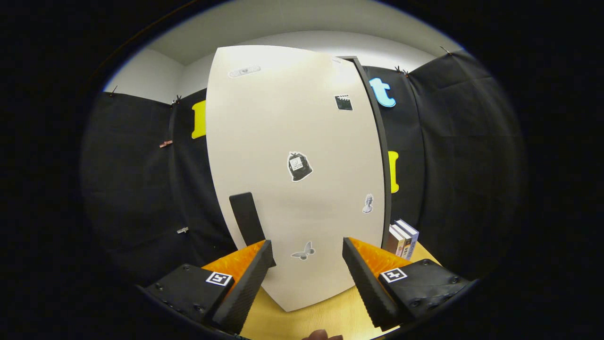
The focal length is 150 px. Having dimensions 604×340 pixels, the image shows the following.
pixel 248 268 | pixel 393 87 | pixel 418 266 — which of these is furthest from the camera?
pixel 393 87

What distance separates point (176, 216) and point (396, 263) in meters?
1.13

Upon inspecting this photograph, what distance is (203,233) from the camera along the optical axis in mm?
760

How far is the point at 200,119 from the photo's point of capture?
2.335 feet

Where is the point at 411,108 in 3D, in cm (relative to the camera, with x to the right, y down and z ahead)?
(72.6, -53.4, 78.0)

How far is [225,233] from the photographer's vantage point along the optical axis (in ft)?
2.58

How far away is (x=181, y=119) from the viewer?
705 millimetres

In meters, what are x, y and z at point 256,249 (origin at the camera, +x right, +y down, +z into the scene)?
(-0.047, 0.081, 0.129)

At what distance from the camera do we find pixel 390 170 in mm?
852

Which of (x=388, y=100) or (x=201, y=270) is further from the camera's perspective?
(x=388, y=100)

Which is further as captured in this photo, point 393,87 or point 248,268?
point 393,87

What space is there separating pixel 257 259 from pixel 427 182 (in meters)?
1.14

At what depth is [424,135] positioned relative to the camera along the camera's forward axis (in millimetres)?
790

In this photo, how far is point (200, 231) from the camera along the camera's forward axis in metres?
0.76

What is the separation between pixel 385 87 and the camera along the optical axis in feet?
2.53

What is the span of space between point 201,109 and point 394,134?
1.20 m

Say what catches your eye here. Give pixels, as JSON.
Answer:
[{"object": "wooden tabletop", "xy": [307, 316]}, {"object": "black handle", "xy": [246, 217]}]

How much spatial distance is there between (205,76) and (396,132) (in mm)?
1397
